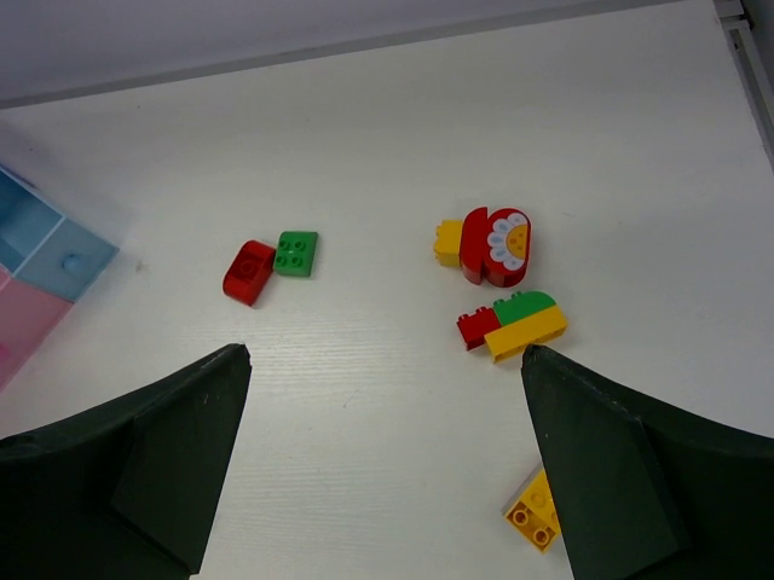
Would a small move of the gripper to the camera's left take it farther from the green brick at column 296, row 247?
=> no
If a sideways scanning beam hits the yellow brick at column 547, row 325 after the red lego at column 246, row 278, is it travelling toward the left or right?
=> right
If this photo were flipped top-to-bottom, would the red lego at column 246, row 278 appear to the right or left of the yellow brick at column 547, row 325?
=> left
